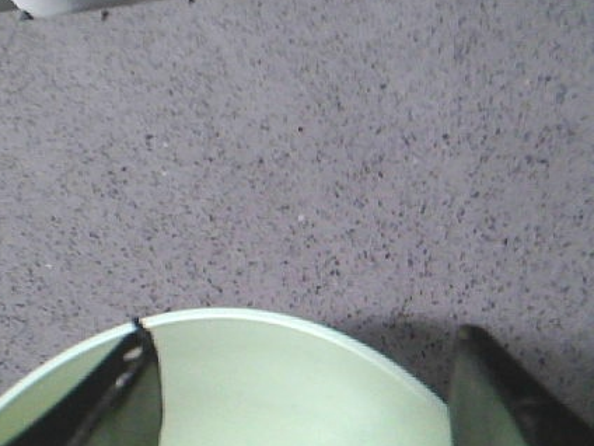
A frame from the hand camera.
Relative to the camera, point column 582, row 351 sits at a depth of 0.26 m.
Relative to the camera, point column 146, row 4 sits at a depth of 0.44 m.
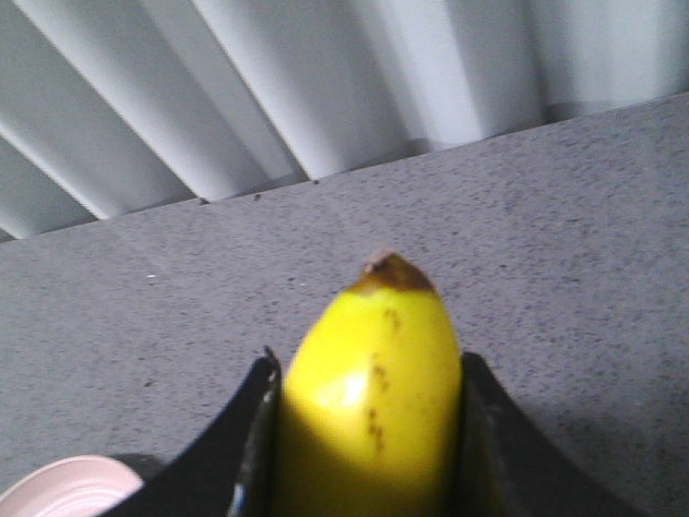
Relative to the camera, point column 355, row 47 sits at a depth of 0.41 m.
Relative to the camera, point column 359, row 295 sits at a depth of 0.09 m.
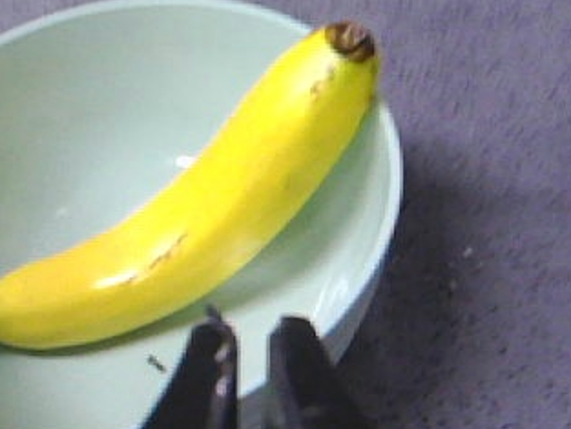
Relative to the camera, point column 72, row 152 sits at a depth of 0.38 m.
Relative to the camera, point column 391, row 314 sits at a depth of 0.36 m.
